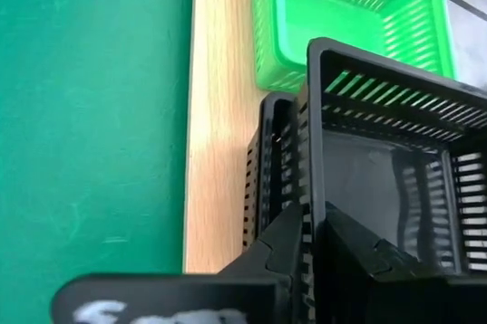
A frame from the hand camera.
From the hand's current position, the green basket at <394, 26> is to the right.
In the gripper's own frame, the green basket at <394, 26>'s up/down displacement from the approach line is 3 inches up.
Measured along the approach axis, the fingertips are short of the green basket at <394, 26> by 7 inches.
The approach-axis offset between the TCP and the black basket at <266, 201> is 1 inch.
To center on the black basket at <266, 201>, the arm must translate left.
